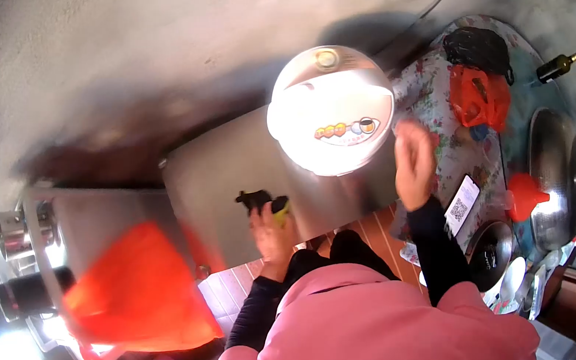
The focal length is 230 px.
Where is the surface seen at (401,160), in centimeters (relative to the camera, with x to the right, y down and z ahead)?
(14.4, -2.4, 26.2)

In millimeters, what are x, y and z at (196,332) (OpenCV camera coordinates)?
(-199, 338, 386)

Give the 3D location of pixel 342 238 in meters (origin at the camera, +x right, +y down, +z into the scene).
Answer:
(0.233, 0.251, 0.929)

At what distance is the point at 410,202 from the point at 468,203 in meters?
0.353

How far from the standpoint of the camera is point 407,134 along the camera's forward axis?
25.0 cm

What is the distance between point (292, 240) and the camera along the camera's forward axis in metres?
0.438

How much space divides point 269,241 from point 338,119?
261 mm

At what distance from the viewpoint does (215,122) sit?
51.2 cm

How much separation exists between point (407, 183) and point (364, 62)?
0.197m

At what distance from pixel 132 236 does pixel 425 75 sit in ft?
2.922

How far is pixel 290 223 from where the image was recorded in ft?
1.528

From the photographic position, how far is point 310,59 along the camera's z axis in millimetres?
305

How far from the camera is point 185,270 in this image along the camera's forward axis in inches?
18.27

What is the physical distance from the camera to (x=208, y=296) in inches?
48.52

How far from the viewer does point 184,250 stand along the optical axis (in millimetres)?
493

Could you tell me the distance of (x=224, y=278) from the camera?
127.6 cm
